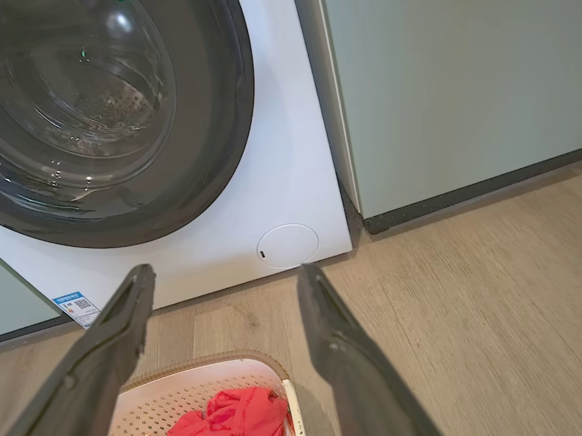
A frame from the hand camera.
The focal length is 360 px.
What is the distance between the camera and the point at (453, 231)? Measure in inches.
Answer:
28.5 inches
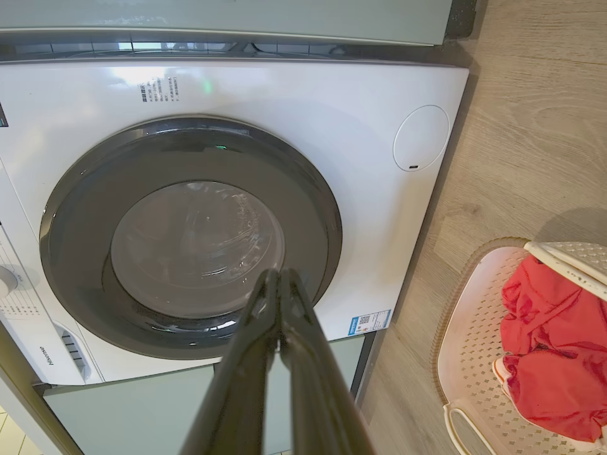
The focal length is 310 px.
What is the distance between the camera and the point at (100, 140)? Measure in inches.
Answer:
15.6 inches
